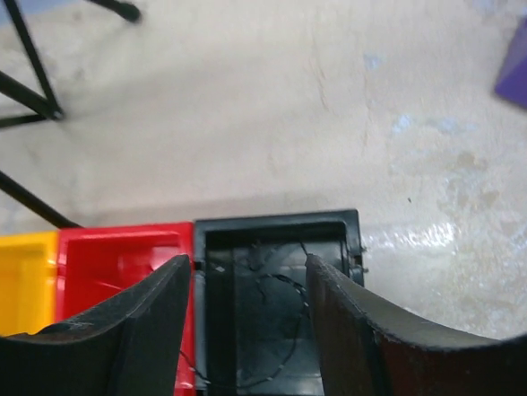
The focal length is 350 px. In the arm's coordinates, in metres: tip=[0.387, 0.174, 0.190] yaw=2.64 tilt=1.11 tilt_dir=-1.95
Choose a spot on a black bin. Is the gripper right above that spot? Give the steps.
Black bin: at (259, 382)
Where the gripper would land: (296, 281)
Gap right in the image ≈ -0.036 m
Gap up in the image ≈ -0.087 m
Image right, in the arm's axes = (cos(yaw), sin(yaw)) = (cos(2.64), sin(2.64)) = (-0.877, 0.481)
Image up, in the arm's axes = (-sin(yaw), cos(yaw)) = (-0.481, -0.877)
Move = gap right × image right + gap up × image up = -0.036 × (-0.877, 0.481) + (-0.087) × (-0.481, -0.877) = (0.073, 0.059) m
Target = tip + move = (0.387, 0.174) + (0.073, 0.059) = (0.460, 0.233) m
Length of the move = √(0.073² + 0.059²) = 0.094 m
Lined up (within 0.02 m)? 0.094 ≥ 0.02, so no
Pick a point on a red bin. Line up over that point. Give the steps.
Red bin: at (102, 260)
Where the gripper would land: (296, 281)
Gap right in the image ≈ -0.179 m
Gap up in the image ≈ 0.021 m
Image right, in the arm's axes = (cos(yaw), sin(yaw)) = (cos(2.64), sin(2.64)) = (-0.877, 0.481)
Image up, in the arm's axes = (-sin(yaw), cos(yaw)) = (-0.481, -0.877)
Move = gap right × image right + gap up × image up = -0.179 × (-0.877, 0.481) + 0.021 × (-0.481, -0.877) = (0.147, -0.105) m
Target = tip + move = (0.387, 0.174) + (0.147, -0.105) = (0.534, 0.069) m
Length of the move = √(0.147² + (-0.105)²) = 0.181 m
Lined up before moving (within 0.02 m)? 0.181 ≥ 0.02, so no
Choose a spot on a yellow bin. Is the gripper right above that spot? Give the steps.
Yellow bin: at (4, 273)
Where the gripper would land: (296, 281)
Gap right in the image ≈ -0.302 m
Gap up in the image ≈ 0.011 m
Image right, in the arm's axes = (cos(yaw), sin(yaw)) = (cos(2.64), sin(2.64)) = (-0.877, 0.481)
Image up, in the arm's axes = (-sin(yaw), cos(yaw)) = (-0.481, -0.877)
Move = gap right × image right + gap up × image up = -0.302 × (-0.877, 0.481) + 0.011 × (-0.481, -0.877) = (0.260, -0.155) m
Target = tip + move = (0.387, 0.174) + (0.260, -0.155) = (0.647, 0.019) m
Length of the move = √(0.260² + (-0.155)²) = 0.303 m
Lined up (within 0.02 m)? 0.303 ≥ 0.02, so no
